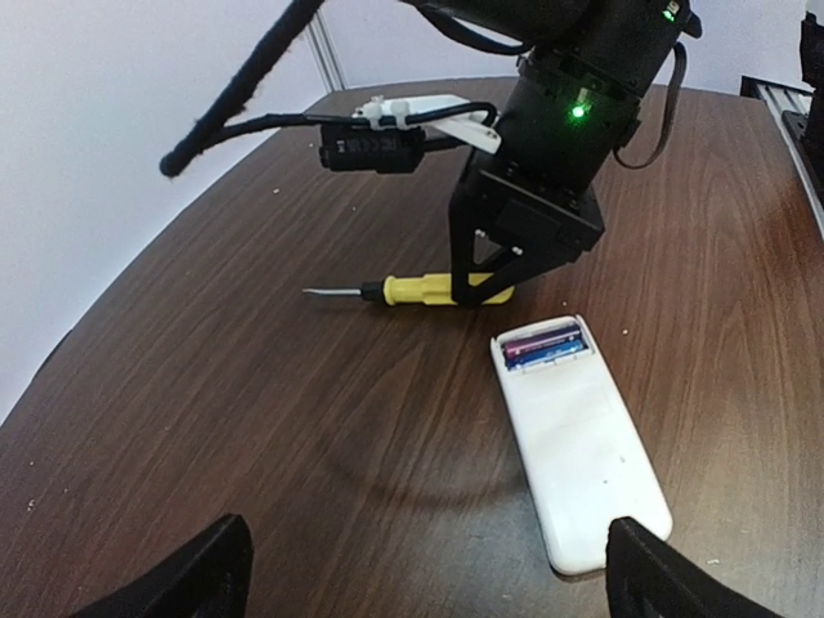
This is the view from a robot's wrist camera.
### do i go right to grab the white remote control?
yes

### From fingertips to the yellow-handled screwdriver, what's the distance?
The fingertips are 19.3 cm from the yellow-handled screwdriver.

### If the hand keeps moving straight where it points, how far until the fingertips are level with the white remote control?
6.4 cm.

